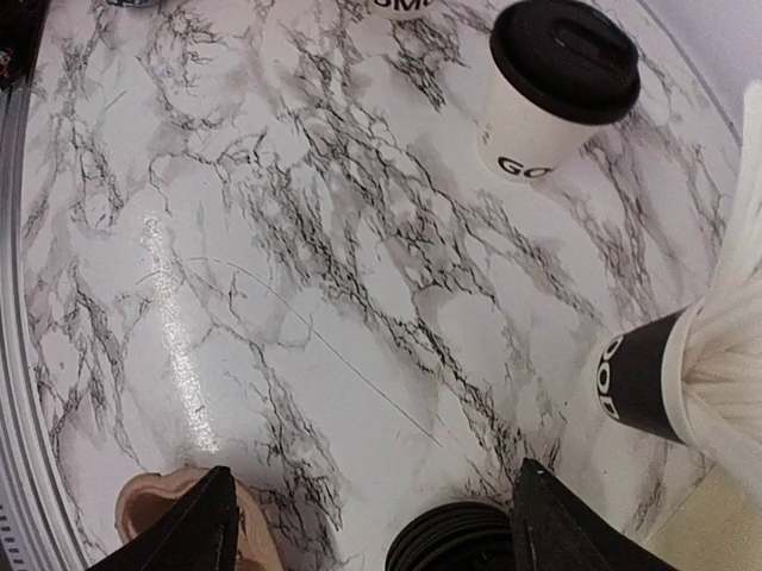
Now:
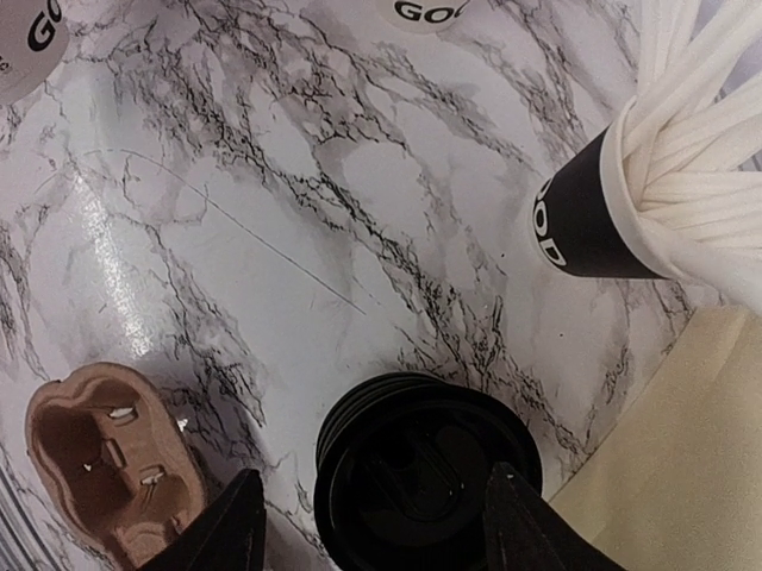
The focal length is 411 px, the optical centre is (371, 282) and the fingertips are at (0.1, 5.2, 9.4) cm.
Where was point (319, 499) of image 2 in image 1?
out of view
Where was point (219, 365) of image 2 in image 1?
[308, 476]
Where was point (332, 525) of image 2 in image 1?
out of view
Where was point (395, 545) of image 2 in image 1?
out of view
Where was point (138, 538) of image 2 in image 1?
out of view
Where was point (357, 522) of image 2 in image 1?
out of view
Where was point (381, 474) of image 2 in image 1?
out of view
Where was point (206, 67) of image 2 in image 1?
[316, 194]
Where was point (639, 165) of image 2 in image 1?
[697, 350]
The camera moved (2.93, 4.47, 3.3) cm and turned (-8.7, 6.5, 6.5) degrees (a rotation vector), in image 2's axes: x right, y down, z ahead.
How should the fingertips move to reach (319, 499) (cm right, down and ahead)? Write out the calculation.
Match in image 1: out of view, so can't triangulate
Depth by eye ~ 14.1 cm
Right of the camera ~ -2.0 cm
Down from the camera ~ 8.2 cm
Offset = (right, down, depth) - fingertips = (-2.0, 8.2, 14.1) - (0.1, 5.2, 9.4) = (-2.1, 3.0, 4.7) cm
Between the fingers? no
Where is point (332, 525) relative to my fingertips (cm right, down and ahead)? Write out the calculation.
Match in image 1: out of view, so can't triangulate
Depth by eye ~ 13.7 cm
Right of the camera ~ -1.5 cm
Down from the camera ~ 9.2 cm
Offset = (right, down, depth) - fingertips = (-1.5, 9.2, 13.7) - (0.1, 5.2, 9.4) = (-1.6, 4.0, 4.3) cm
Between the fingers? no
